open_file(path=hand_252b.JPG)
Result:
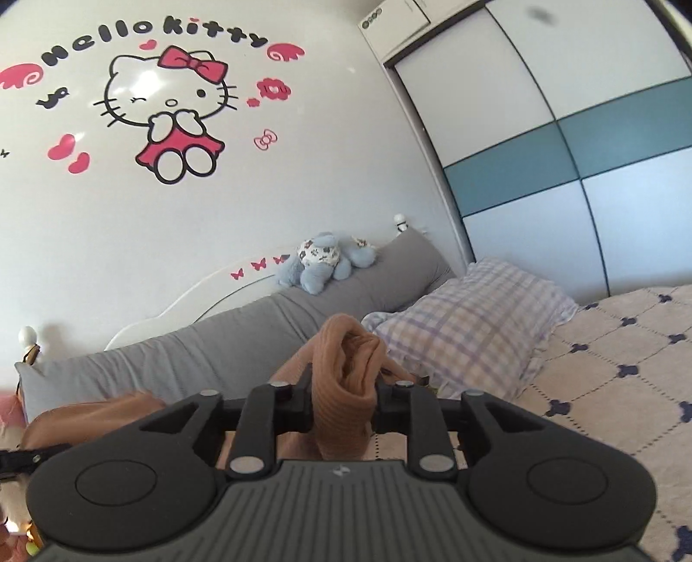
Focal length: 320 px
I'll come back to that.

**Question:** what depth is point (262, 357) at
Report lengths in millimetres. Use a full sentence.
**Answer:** Relative to the camera, point (262, 357) sits at a depth of 687 mm.

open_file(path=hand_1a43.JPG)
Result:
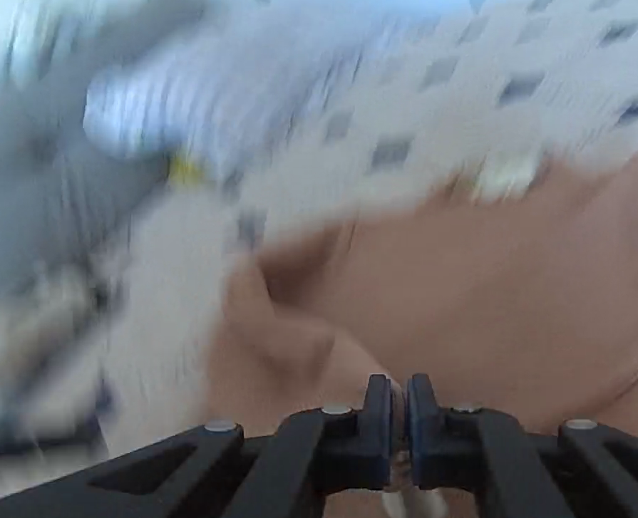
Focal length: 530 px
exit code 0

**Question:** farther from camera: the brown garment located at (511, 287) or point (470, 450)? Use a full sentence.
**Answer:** Between the brown garment located at (511, 287) and point (470, 450), the object deeper in the scene is the brown garment located at (511, 287).

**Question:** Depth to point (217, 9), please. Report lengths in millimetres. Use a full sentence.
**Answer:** Point (217, 9) has a depth from the camera of 1339 mm.

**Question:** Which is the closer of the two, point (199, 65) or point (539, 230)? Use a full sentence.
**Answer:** Out of point (199, 65) and point (539, 230), closest to the camera is point (539, 230).

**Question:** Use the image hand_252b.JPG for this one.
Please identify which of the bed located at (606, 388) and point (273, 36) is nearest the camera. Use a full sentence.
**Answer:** Of point (273, 36) and the bed located at (606, 388), the one nearer the lens is the bed located at (606, 388).

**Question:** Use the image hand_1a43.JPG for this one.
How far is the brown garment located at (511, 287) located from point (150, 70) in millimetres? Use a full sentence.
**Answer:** The segment joining the brown garment located at (511, 287) and point (150, 70) has a length of 877 mm.

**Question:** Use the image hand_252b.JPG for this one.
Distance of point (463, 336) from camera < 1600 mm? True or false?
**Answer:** True

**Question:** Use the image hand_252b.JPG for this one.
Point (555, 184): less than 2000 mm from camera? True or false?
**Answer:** True

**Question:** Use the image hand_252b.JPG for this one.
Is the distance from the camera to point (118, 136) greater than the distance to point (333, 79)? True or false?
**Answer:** False

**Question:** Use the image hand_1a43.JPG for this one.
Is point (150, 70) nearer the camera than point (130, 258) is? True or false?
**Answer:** False

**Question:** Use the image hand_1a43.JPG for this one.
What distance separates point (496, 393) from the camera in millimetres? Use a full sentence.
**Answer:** Point (496, 393) has a depth from the camera of 242 mm.

